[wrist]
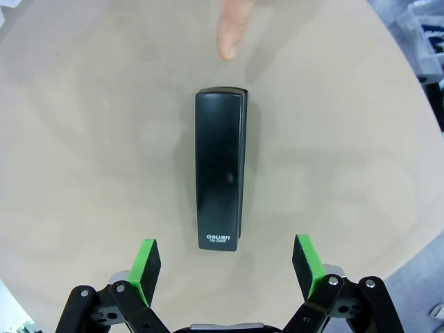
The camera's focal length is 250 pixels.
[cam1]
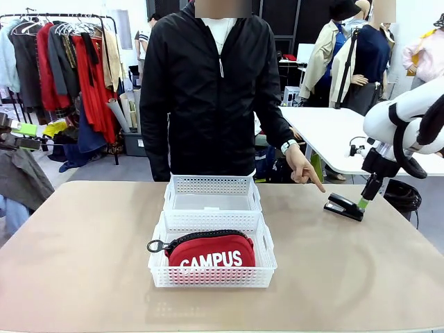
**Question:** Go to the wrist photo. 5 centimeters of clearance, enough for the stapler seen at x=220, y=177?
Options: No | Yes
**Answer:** Yes

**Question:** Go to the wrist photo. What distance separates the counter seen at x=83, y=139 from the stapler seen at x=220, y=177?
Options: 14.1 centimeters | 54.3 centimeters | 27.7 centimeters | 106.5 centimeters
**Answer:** 14.1 centimeters

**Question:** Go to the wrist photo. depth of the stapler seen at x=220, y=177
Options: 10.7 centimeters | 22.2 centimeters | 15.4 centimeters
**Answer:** 15.4 centimeters

